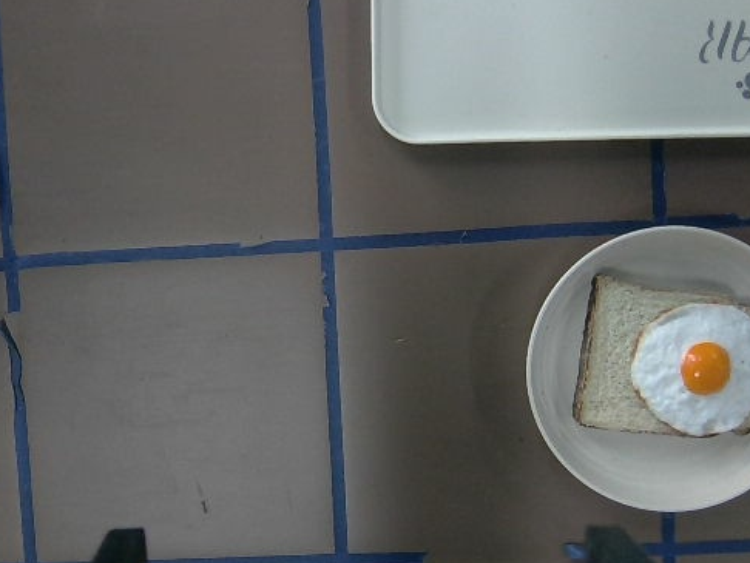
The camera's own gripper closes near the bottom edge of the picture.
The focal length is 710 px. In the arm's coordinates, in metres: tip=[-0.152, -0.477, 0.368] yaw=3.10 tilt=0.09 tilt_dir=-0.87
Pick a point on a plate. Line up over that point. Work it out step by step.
Plate: at (644, 471)
Where the gripper would land: (351, 346)
Error right in the picture ≈ 0.210 m
Error up in the picture ≈ -0.090 m
Picture right, in the arm's axes = (cos(yaw), sin(yaw)) = (cos(3.10), sin(3.10)) = (-0.999, 0.042)
Picture up, in the arm's axes = (-sin(yaw), cos(yaw)) = (-0.042, -0.999)
Move = error right · picture right + error up · picture up = 0.210 · (-0.999, 0.042) + (-0.090) · (-0.042, -0.999) = (-0.206, 0.099) m
Target = tip + move = (-0.152, -0.477) + (-0.206, 0.099) = (-0.358, -0.378) m
Distance to move = √((-0.206)² + 0.099²) = 0.229 m
Lined up already (within 0.02 m)? 0.229 ≥ 0.02, so no
